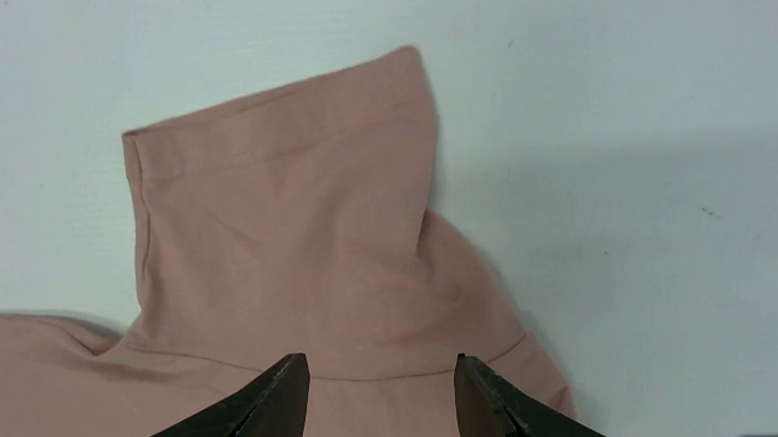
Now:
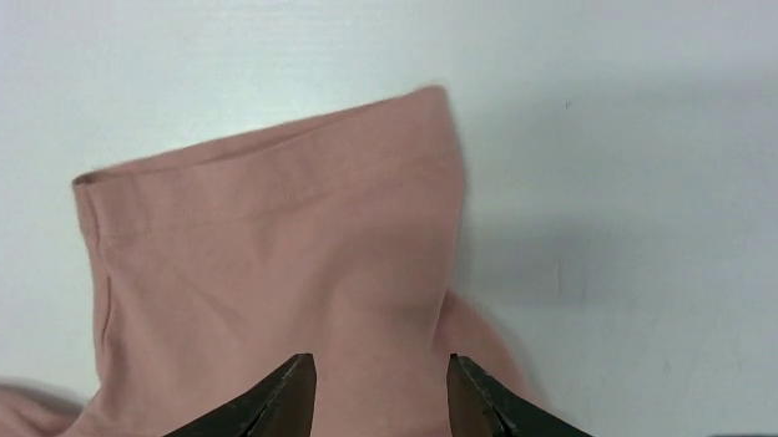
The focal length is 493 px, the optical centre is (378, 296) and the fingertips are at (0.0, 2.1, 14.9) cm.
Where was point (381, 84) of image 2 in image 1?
[366, 44]
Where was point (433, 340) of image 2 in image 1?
[416, 254]
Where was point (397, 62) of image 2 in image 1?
[378, 27]
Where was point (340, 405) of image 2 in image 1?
[343, 315]
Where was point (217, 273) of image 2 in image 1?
[239, 207]
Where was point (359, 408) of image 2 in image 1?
[359, 318]
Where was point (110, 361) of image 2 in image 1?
[149, 289]
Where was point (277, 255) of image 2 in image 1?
[288, 190]
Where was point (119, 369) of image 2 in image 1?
[156, 295]
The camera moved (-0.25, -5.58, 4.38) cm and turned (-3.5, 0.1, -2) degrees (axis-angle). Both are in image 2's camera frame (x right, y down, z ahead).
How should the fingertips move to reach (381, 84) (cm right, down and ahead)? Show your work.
In image 1: (366, 44)
Lens distortion: small
Without the rotation = (366, 44) rotated by (3.5, -0.1, 2) degrees = (374, 4)
Disparity in y = 4 - 84 = -80 px
Pixels from centre = 4 - 296 = -292 px
Depth = (focal length · move down - pixels from centre · move ahead) / disparity = (493 · (-5.58) - (-292) · 4.38) / (-80) = (-2750.94 - (-1278.96)) / (-80) = -1471.98 / (-80) = 18.4 cm
Right of the camera = (x - centre x) · depth / focal length = (381 - 378) · 18.4 / 493 = 0.1 cm
Down from the camera = (y - centre y) · depth / focal length = (84 - 296) · 18.4 / 493 = -7.9 cm
Offset = (right, down, depth) - fingertips = (0.1, -7.9, 18.4) - (0.0, 2.1, 14.9) = (0.1, -10.0, 3.5) cm
Is that point where the fingertips would close? no
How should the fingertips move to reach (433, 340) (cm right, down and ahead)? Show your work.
In image 1: (416, 254)
Lens distortion: small
Without the rotation = (416, 254) rotated by (3.5, -0.1, 2) degrees = (417, 225)
Disparity in y = 225 - 340 = -115 px
Pixels from centre = 225 - 296 = -71 px
Depth = (focal length · move down - pixels from centre · move ahead) / disparity = (493 · (-5.58) - (-71) · 4.38) / (-115) = (-2750.94 - (-310.98)) / (-115) = -2439.96 / (-115) = 21.2 cm
Right of the camera = (x - centre x) · depth / focal length = (433 - 378) · 21.2 / 493 = 2.4 cm
Down from the camera = (y - centre y) · depth / focal length = (340 - 296) · 21.2 / 493 = 1.9 cm
Offset = (right, down, depth) - fingertips = (2.4, 1.9, 21.2) - (0.0, 2.1, 14.9) = (2.4, -0.2, 6.3) cm
Is that point where the fingertips would close? no
